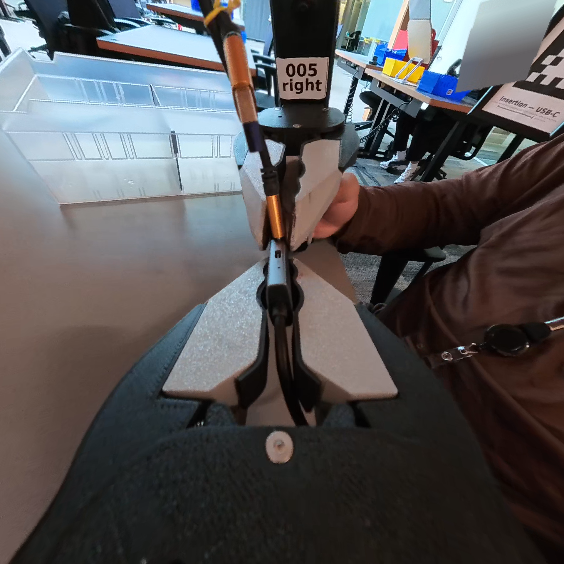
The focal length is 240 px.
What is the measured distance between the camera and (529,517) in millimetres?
207

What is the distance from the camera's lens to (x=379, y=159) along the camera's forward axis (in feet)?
9.323

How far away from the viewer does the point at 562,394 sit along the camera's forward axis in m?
0.205

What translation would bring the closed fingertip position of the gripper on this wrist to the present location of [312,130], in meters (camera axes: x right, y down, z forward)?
(0.023, -0.098, 0.024)

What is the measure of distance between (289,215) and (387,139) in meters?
4.040

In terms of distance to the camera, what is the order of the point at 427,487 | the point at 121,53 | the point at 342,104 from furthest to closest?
the point at 342,104
the point at 121,53
the point at 427,487

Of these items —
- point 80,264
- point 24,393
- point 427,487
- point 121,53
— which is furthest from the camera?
point 121,53

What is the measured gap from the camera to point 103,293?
205 millimetres

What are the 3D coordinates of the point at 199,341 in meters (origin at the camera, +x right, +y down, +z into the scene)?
(-0.028, 0.020, 0.079)

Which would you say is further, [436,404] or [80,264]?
[80,264]

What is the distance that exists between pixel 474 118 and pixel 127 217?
0.981 m

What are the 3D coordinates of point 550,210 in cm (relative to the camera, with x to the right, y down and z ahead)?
(29.9, -8.0, 26.4)

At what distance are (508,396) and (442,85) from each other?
7.424 ft

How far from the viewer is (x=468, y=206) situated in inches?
13.31

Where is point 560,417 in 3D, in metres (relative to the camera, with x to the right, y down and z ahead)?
(0.238, 0.116, 0.202)

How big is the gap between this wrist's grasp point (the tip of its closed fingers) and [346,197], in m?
0.116

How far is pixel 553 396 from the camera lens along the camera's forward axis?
207 mm

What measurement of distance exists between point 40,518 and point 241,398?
14.4 cm

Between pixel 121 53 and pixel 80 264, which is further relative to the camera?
pixel 121 53

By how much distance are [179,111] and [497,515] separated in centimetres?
33.1

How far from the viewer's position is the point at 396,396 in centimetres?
6.4

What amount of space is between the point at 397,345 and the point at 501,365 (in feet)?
0.804

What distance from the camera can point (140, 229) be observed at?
26.5 centimetres

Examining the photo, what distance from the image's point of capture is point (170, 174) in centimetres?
29.3

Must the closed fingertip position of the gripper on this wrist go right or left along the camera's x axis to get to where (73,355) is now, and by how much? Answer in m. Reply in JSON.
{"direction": "left", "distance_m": 0.148}

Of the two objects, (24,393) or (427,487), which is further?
(24,393)

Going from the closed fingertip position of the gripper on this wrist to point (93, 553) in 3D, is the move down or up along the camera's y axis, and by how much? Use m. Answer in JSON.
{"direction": "down", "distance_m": 0.058}
